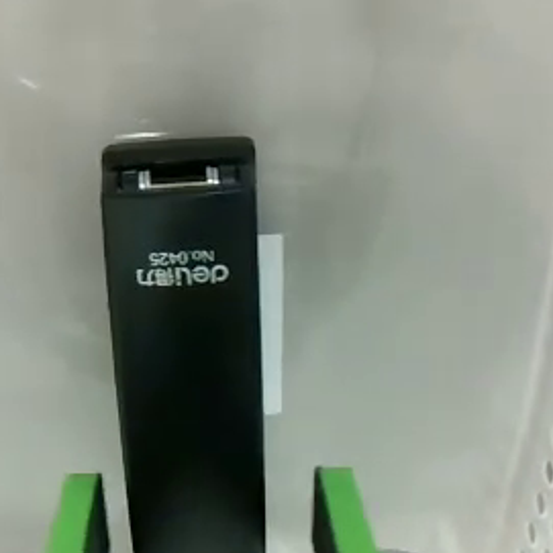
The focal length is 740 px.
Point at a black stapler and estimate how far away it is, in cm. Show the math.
Location: (186, 413)
Edges: (118, 412), (261, 405)
Apparent span = sqrt((261 - 118)^2 + (412 - 405)^2) = 143 px
Real span: about 2.6 cm
Distance from the camera = focal length * real span / apparent span = 740 * 2.6 / 143 = 13.5 cm
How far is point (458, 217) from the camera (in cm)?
16.8
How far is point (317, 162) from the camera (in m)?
0.161
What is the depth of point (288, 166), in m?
0.162
